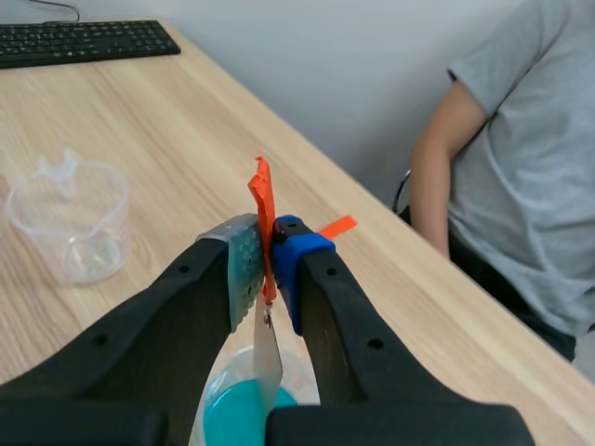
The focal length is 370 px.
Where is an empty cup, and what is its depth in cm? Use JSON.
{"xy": [70, 221], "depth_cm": 39.1}
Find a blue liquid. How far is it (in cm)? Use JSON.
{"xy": [244, 416], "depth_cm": 27.7}
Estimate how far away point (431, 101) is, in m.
0.906
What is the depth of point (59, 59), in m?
0.584
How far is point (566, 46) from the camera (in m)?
0.606
